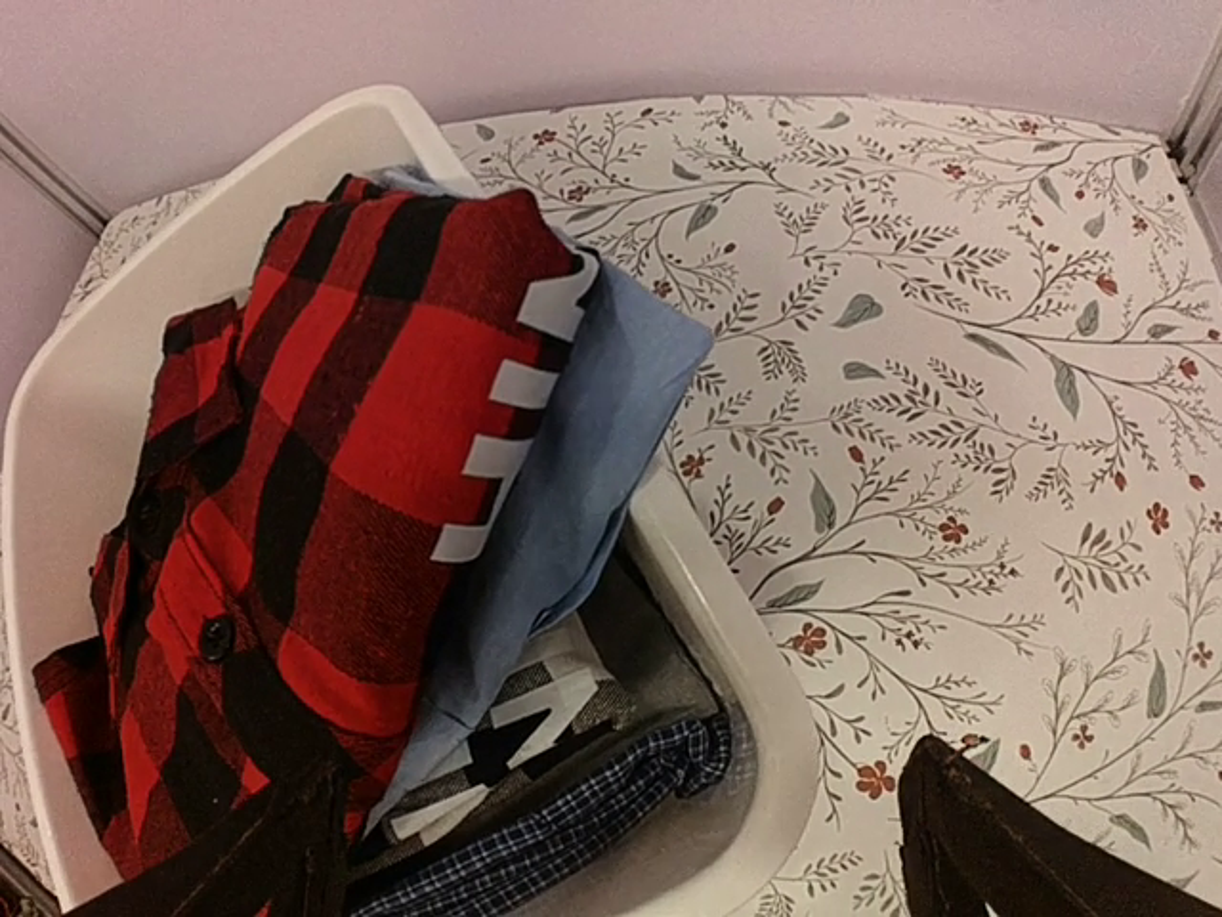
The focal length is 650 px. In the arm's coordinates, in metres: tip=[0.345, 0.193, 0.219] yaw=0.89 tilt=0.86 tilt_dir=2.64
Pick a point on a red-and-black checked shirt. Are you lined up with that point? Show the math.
Red-and-black checked shirt: at (340, 425)
Where the gripper would land if lowered vertically: (701, 746)
Offset right in the image ≈ -0.058 m
Offset up in the image ≈ 0.069 m
Image right, in the arm's axes = (cos(yaw), sin(yaw)) = (cos(0.89), sin(0.89)) = (0.629, 0.777)
Image up, in the arm's axes = (-sin(yaw), cos(yaw)) = (-0.777, 0.629)
Move = offset right × image right + offset up × image up = -0.058 × (0.629, 0.777) + 0.069 × (-0.777, 0.629) = (-0.090, -0.002) m
New position = tip + move = (0.345, 0.193) + (-0.090, -0.002) = (0.255, 0.191) m
Length of the move = √((-0.090)² + (-0.002)²) = 0.090 m
Lined up (within 0.02 m)? 0.090 ≥ 0.02, so no
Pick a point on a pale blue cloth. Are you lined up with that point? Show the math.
Pale blue cloth: at (638, 352)
Where the gripper would land if lowered vertically: (701, 746)
Offset right in the image ≈ 0.003 m
Offset up in the image ≈ 0.087 m
Image right, in the arm's axes = (cos(yaw), sin(yaw)) = (cos(0.89), sin(0.89)) = (0.629, 0.777)
Image up, in the arm's axes = (-sin(yaw), cos(yaw)) = (-0.777, 0.629)
Move = offset right × image right + offset up × image up = 0.003 × (0.629, 0.777) + 0.087 × (-0.777, 0.629) = (-0.066, 0.057) m
New position = tip + move = (0.345, 0.193) + (-0.066, 0.057) = (0.279, 0.250) m
Length of the move = √((-0.066)² + 0.057²) = 0.087 m
Lined up (within 0.02 m)? 0.087 ≥ 0.02, so no
